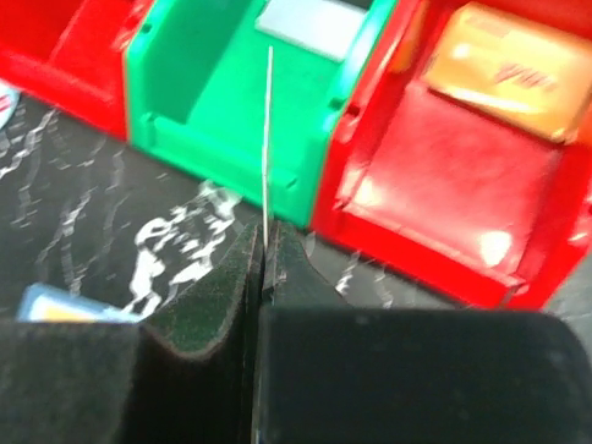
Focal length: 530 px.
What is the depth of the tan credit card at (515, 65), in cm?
31.7
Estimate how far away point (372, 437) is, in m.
0.029
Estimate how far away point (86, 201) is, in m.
0.351
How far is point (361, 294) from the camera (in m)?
0.306
